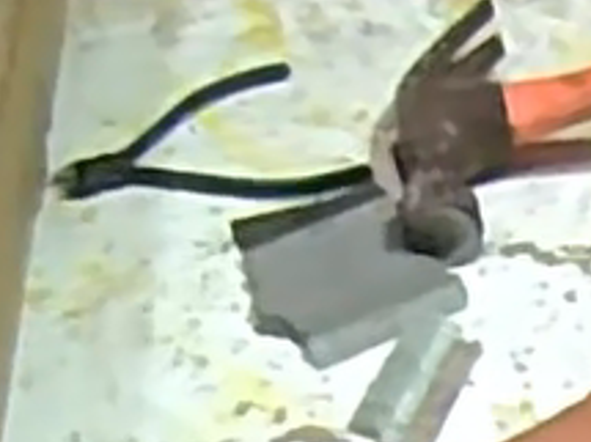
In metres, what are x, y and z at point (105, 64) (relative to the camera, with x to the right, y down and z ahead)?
(-0.080, -0.066, 0.739)

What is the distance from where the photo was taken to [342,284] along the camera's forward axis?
2.050 feet

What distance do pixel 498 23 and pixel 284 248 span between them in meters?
0.17

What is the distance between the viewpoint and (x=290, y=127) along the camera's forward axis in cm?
70.4

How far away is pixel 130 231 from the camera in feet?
2.16

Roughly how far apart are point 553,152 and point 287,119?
10.8cm

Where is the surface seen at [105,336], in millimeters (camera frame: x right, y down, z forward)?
(-67, 40, 609)

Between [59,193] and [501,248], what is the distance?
0.558 feet

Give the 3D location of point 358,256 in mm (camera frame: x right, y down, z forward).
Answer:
(23, 13, 635)

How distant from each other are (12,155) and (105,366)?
8.4cm

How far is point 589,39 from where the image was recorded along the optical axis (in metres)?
0.77

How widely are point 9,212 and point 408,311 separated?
0.16 m

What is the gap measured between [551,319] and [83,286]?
168 millimetres

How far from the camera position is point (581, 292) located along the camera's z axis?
0.63 meters

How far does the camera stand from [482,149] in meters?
0.67

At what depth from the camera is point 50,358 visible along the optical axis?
0.60 metres

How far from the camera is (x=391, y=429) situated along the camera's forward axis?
57.2 cm

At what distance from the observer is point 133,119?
27.99 inches

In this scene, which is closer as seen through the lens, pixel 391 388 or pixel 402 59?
pixel 391 388
